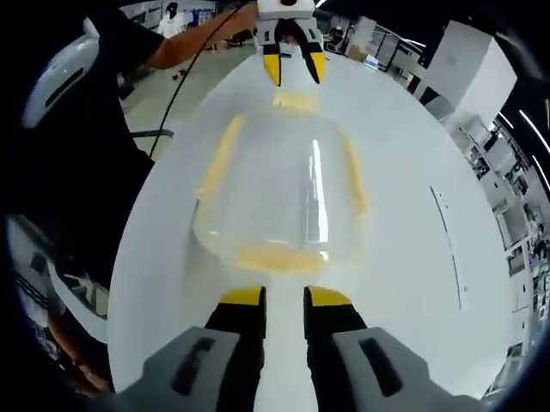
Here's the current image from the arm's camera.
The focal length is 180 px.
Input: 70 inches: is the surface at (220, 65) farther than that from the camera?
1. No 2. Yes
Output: 2.
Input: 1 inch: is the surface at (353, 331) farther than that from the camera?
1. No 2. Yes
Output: 2.
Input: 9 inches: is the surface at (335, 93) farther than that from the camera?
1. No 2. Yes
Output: 2.
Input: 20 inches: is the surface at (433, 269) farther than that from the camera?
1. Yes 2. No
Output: 2.
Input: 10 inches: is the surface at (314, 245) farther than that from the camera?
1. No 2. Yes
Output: 1.
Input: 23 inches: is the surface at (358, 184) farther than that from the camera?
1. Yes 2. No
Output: 2.
